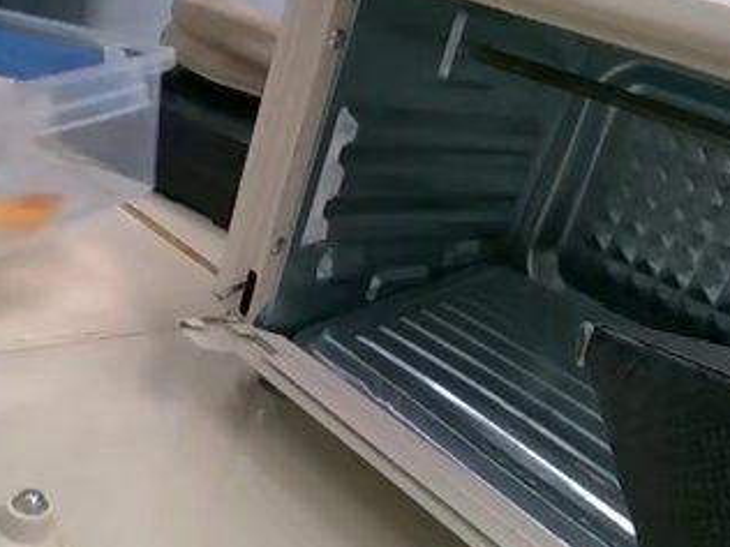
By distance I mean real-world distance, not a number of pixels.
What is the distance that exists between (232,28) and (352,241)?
209 mm

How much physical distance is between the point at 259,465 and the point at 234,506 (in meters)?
0.04

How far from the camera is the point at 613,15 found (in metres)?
0.26

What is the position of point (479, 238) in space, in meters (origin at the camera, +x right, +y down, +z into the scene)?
(0.055, -0.017, 0.467)

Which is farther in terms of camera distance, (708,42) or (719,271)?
(719,271)

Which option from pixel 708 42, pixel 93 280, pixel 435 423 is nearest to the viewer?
pixel 708 42

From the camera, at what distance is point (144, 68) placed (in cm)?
37.6

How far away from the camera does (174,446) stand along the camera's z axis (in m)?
0.36

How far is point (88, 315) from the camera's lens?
1.350ft

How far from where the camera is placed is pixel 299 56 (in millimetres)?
315

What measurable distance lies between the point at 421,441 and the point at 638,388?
0.23 metres

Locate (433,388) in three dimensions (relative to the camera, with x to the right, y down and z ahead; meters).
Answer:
(0.025, 0.045, 0.360)

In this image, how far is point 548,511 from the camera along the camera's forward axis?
0.30m

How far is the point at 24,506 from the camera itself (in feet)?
0.81

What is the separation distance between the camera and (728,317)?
0.45 metres

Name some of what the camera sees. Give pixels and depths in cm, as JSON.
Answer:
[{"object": "toaster oven", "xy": [620, 211], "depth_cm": 48.4}]

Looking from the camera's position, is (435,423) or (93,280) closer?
(435,423)

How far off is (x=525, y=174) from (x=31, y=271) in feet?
0.83
